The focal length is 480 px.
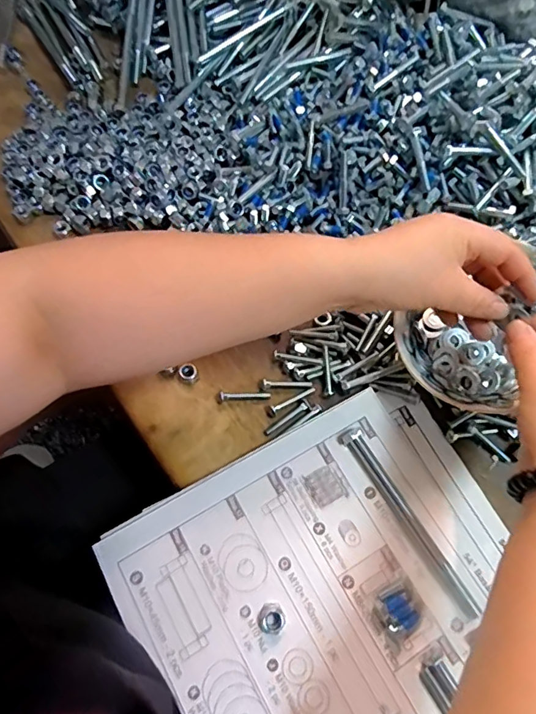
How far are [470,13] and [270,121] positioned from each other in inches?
8.83

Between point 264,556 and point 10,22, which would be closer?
point 264,556

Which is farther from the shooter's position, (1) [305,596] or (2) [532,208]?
(2) [532,208]

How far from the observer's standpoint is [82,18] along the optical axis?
577 millimetres

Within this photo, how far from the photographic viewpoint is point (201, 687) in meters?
0.311

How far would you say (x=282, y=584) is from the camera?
336 millimetres

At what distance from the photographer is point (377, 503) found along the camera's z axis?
0.362m

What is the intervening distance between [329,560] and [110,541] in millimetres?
156

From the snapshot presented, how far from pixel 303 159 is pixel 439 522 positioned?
0.344 meters

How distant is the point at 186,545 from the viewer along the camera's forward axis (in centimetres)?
34.2

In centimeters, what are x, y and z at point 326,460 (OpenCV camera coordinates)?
(4.5, 8.0, 36.9)

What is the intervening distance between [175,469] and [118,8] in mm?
522

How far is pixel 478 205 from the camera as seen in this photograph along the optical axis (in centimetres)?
41.0

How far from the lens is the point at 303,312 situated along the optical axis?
0.961 feet

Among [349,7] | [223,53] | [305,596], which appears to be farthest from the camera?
[223,53]

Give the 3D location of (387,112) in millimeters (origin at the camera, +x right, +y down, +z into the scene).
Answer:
(111, -226, 443)

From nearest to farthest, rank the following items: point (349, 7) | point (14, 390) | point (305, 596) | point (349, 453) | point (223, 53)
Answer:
point (14, 390), point (305, 596), point (349, 453), point (349, 7), point (223, 53)

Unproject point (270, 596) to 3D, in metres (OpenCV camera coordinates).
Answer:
(0.001, 0.167, 0.332)

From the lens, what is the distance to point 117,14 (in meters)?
0.543

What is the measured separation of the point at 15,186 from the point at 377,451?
0.414 meters

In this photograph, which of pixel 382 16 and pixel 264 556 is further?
pixel 382 16

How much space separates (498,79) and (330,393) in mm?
302

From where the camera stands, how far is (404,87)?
0.446 metres
